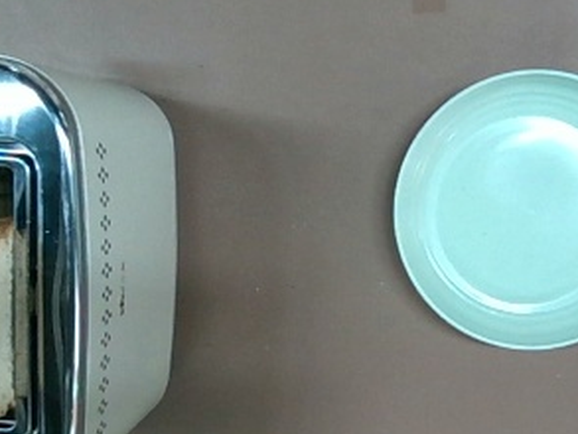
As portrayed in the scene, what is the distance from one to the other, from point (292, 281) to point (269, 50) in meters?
0.169

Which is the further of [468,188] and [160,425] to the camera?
[160,425]

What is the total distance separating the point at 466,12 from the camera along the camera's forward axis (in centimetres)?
54.2

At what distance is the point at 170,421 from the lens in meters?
0.598

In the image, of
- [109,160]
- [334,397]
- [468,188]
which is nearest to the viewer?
[109,160]

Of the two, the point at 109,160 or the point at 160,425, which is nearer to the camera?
the point at 109,160

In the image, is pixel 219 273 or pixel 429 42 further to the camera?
pixel 219 273

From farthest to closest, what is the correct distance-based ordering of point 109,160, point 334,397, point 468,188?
point 334,397 → point 468,188 → point 109,160

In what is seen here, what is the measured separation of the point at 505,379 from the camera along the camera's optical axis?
557mm

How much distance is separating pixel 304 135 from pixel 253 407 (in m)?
0.210

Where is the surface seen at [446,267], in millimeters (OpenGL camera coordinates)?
(115, -37, -548)

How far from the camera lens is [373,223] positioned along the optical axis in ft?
1.848

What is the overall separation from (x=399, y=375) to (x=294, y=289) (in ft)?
0.337

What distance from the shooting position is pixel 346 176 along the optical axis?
56.4 cm

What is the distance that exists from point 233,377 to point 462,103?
0.873 feet

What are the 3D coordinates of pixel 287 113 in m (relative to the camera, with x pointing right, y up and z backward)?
(0.000, 0.075, -0.567)

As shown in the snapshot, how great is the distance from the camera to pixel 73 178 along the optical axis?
409 millimetres

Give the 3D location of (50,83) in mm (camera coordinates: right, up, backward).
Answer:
(-120, 67, -414)

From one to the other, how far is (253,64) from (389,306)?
0.667ft

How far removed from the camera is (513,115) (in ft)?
1.741

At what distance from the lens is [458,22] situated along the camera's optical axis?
0.543m

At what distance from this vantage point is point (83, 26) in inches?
22.98

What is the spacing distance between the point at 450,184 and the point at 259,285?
0.527 ft
